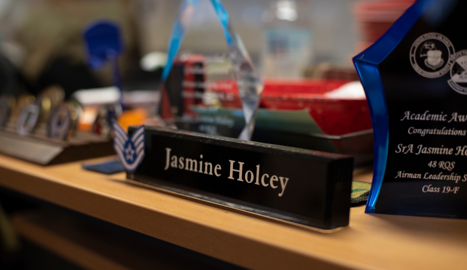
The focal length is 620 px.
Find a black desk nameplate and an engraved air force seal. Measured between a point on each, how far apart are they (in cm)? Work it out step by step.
Black desk nameplate: at (250, 175), depth ≈ 57.9 cm
Engraved air force seal: at (431, 55), depth ≈ 57.0 cm
Difference in the image plane ≈ 19.8 cm
Depth difference = 57.9 - 57.0 = 0.9 cm
Total distance = √(difference in the image plane² + depth difference²) = √(19.8² + 0.9²) = 19.8 cm
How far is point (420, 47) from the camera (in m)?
0.571
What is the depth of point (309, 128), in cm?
68.6
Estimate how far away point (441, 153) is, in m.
0.579
